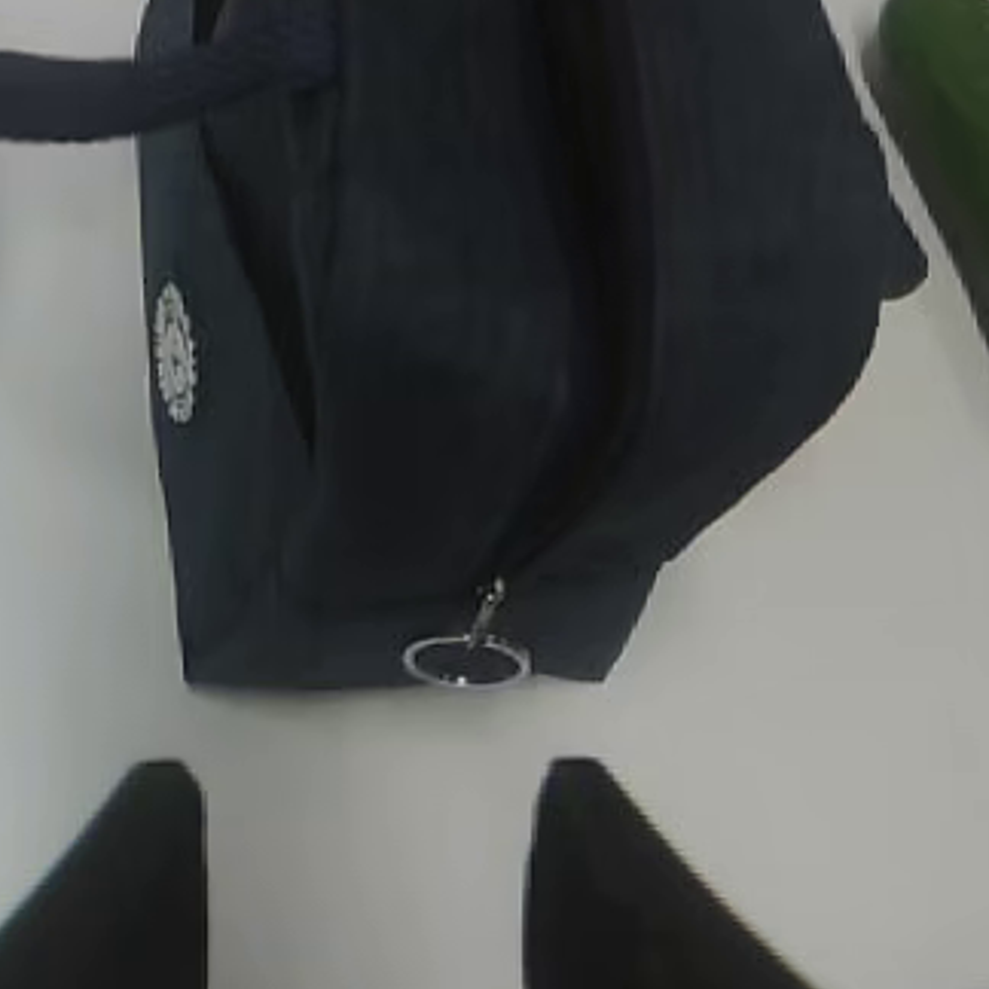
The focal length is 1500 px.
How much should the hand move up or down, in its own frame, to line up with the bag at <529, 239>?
Up by 0.5 inches
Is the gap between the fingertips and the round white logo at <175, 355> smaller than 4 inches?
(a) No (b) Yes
a
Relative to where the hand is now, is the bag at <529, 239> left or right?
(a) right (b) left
a
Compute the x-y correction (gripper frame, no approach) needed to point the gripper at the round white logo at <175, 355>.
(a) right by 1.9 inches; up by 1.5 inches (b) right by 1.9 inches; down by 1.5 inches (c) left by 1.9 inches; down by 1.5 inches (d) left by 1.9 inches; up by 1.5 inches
c
